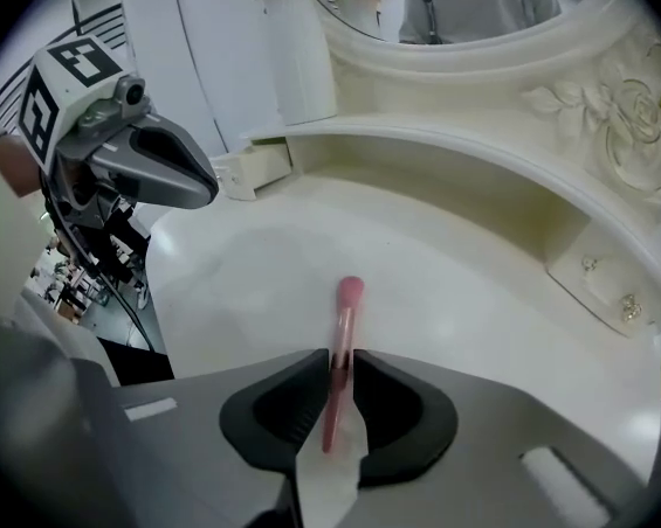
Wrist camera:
How far back from the lens is the spot at pixel column 314, row 256?
Answer:
Approximately 7.0 inches.
Let me know the depth of the spot at pixel column 440, row 179.
Answer:
Approximately 8.7 inches.
closest to cam between the spot at pixel column 342, row 147 and the spot at pixel column 273, row 207?
Answer:
The spot at pixel column 273, row 207.
Of the spot at pixel column 225, row 129 and the spot at pixel column 443, row 208, which is a longer way from the camera?
Answer:
The spot at pixel column 225, row 129.
How far from the camera would you say the spot at pixel column 380, row 215 is?
Answer:
Approximately 8.0 inches.
Measure how far the spot at pixel column 225, row 129 and the spot at pixel column 440, row 179 are from each other.
Answer:
Approximately 40.5 inches.
Give the 3D distance separating the spot at pixel column 342, row 147 and the spot at pixel column 273, row 207.
Answer:
Approximately 7.3 inches.
